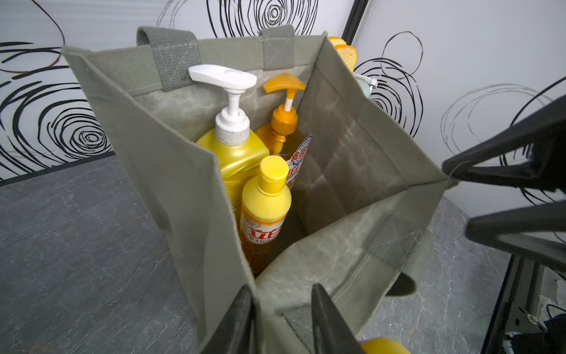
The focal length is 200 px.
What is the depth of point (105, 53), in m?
0.129
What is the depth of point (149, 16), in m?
0.367
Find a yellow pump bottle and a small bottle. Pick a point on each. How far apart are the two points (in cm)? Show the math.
Yellow pump bottle: pixel (230, 140), depth ≈ 20.3 cm
Small bottle: pixel (266, 194), depth ≈ 19.4 cm
Difference across the image ≈ 6.3 cm
Depth difference = 20.3 - 19.4 = 0.9 cm
Distance = √(difference across the image² + depth difference²) = √(6.3² + 0.9²) = 6.4 cm
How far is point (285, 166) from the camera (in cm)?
18.6
